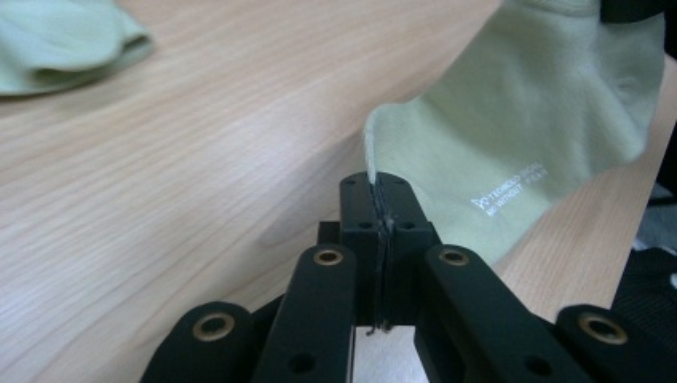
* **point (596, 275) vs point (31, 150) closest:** Point (31, 150)
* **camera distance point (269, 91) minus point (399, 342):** 0.048 m
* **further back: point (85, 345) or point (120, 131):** Point (120, 131)
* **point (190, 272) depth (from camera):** 0.119 m
